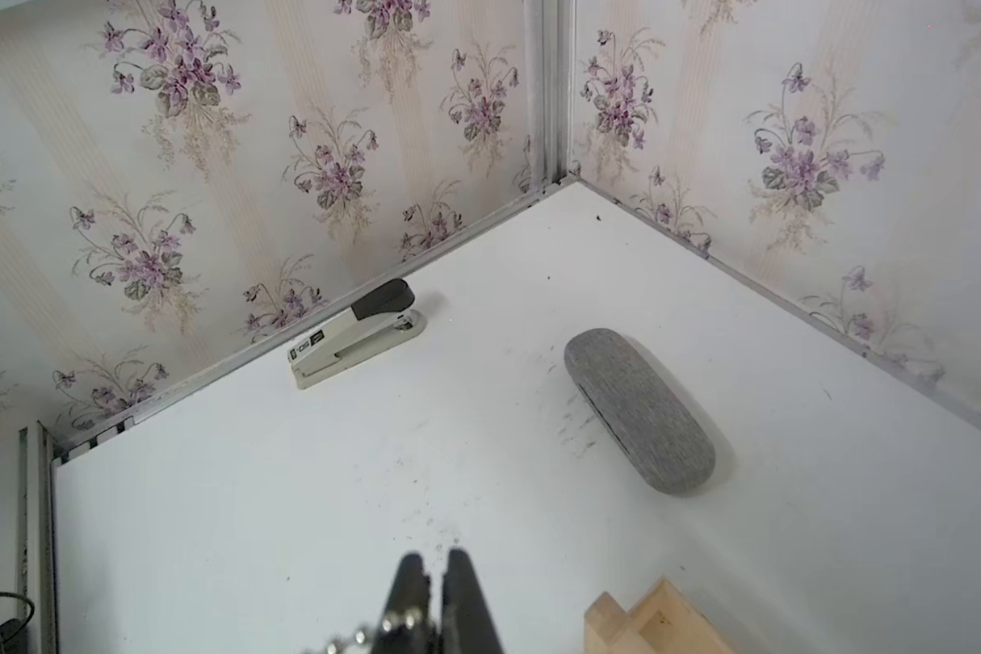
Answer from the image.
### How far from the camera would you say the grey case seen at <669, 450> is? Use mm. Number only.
435

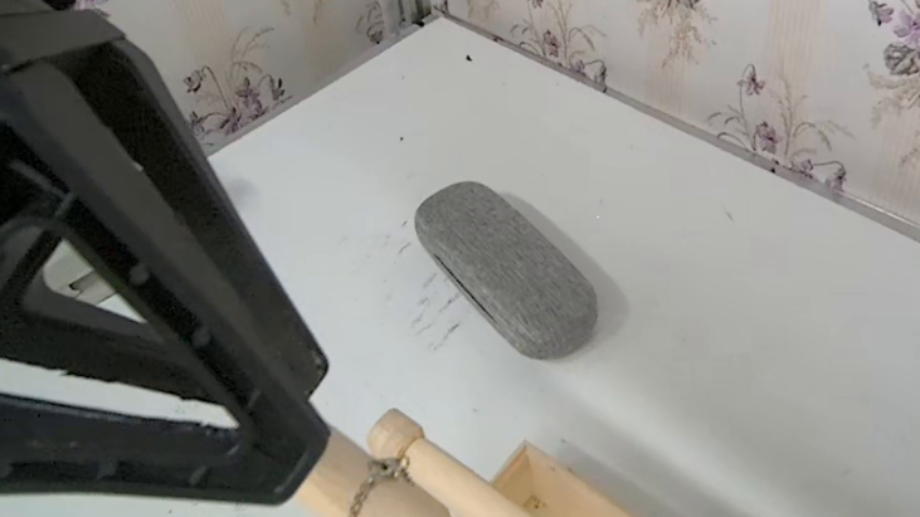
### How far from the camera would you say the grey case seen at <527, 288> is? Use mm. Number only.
535

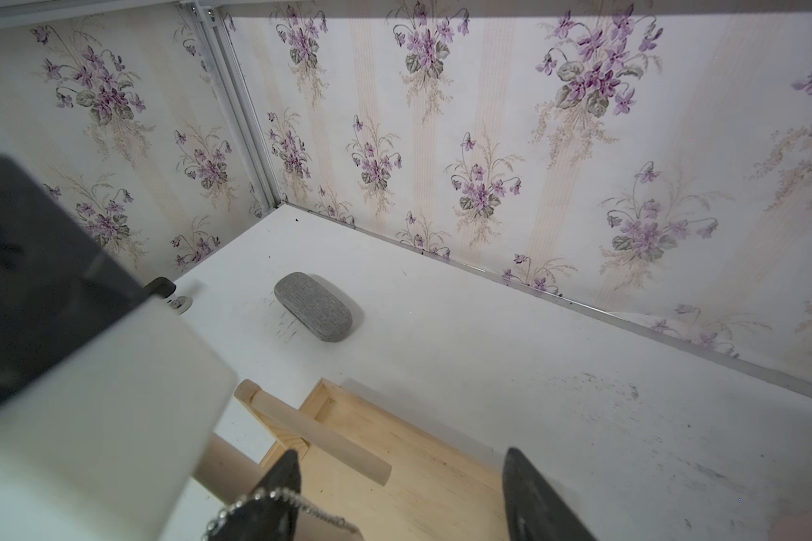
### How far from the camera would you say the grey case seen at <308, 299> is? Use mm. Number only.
508

